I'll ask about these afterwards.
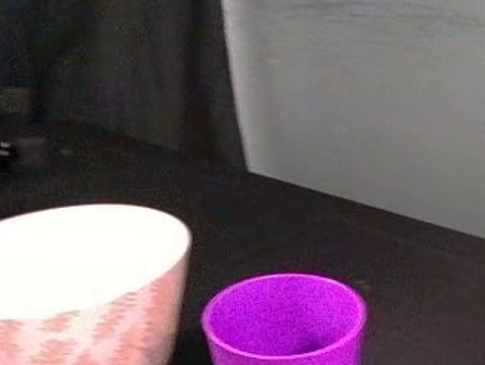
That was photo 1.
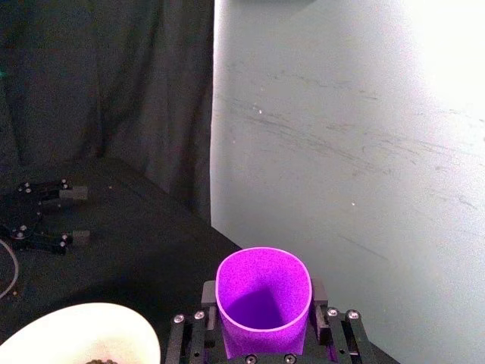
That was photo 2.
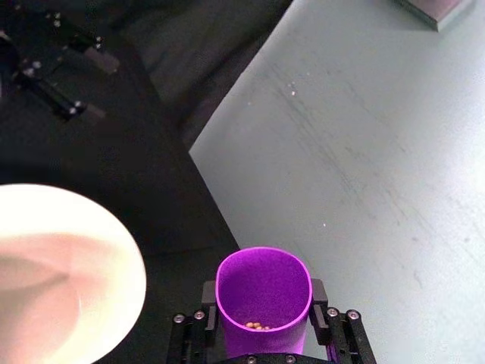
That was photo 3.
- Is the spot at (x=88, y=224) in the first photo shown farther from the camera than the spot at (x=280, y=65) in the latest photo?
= no
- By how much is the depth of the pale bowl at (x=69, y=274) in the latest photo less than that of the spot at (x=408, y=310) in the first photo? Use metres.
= 0.122
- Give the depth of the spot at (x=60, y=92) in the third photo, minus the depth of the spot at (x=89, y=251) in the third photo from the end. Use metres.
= -0.110
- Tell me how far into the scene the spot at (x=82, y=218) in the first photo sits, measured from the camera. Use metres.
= 0.380
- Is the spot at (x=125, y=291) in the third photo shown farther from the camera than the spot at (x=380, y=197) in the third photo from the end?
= no
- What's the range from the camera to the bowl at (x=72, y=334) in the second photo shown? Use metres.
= 0.289
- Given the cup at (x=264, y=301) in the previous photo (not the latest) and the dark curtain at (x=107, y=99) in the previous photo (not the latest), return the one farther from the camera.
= dark curtain
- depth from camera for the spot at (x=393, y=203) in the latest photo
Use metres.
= 0.618
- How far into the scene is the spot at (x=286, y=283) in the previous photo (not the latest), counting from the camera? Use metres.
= 0.164
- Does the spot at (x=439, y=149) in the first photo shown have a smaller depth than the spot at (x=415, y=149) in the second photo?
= no
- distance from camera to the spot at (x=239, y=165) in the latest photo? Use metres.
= 0.870
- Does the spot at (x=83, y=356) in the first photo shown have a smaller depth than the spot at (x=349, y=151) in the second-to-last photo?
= yes
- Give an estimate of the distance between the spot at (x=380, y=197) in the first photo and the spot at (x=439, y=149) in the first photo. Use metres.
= 0.142
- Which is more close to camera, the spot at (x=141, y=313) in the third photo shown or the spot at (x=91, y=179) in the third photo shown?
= spot at (x=141, y=313) in the third photo shown
